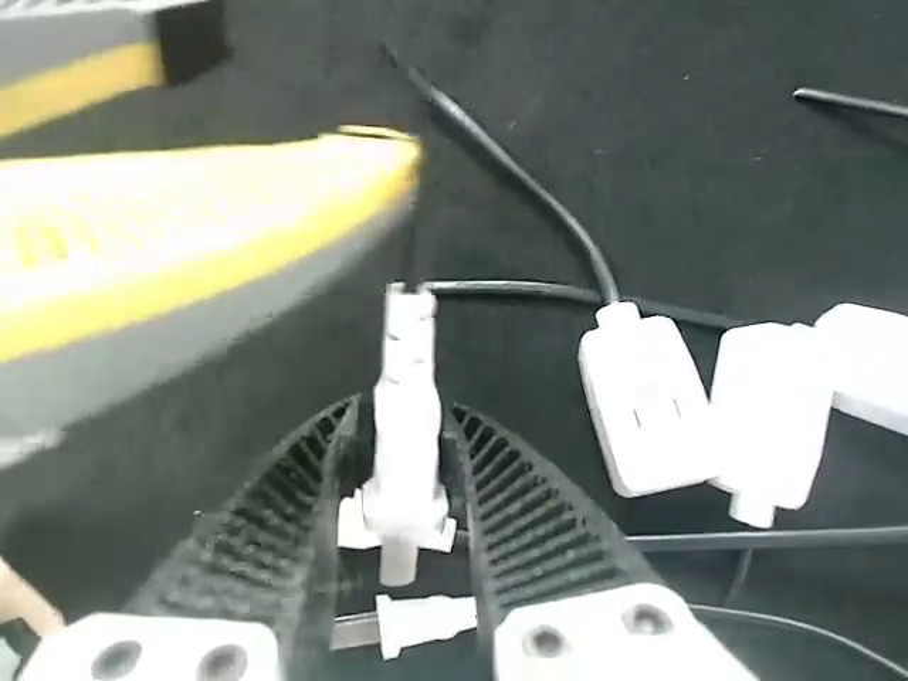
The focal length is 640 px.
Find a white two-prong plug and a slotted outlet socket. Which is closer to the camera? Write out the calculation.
White two-prong plug: at (400, 470), depth ≈ 12.0 cm
Slotted outlet socket: at (646, 405), depth ≈ 18.3 cm
Compare the depths: 12.0 < 18.3
Closer: white two-prong plug
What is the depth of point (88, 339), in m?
0.067
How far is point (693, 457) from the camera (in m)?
0.179
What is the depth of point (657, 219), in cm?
22.1
